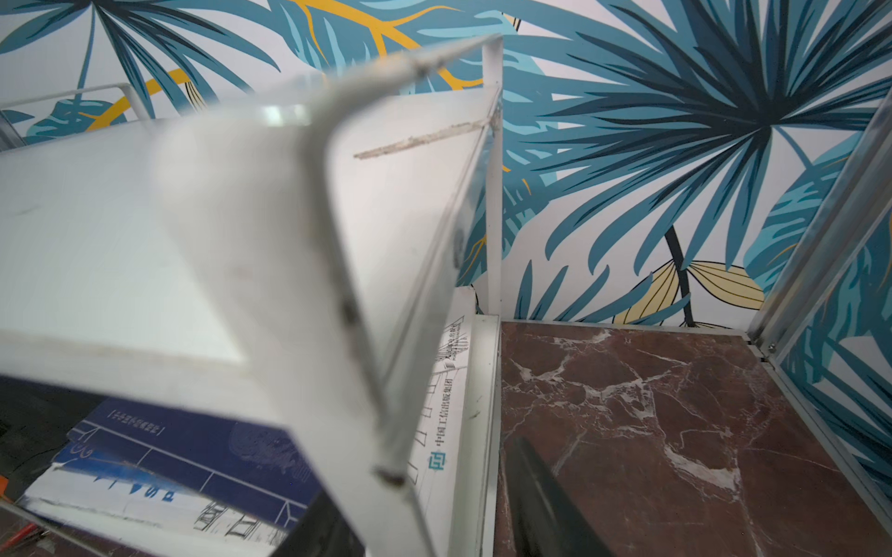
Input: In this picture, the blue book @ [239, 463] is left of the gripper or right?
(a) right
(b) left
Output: (b) left
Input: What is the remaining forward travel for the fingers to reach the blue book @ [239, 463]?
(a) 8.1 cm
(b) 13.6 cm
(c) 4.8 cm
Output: (c) 4.8 cm
